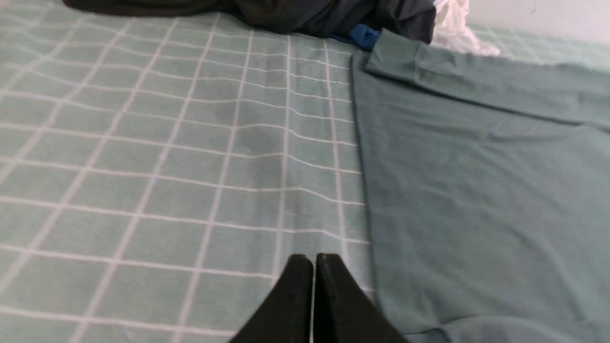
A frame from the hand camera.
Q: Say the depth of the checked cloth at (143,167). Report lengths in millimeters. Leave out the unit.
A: 320
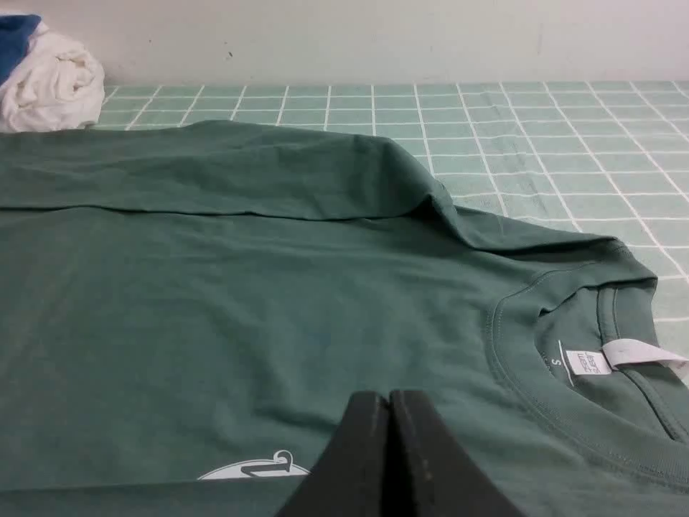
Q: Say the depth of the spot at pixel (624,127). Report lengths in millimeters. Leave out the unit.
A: 608
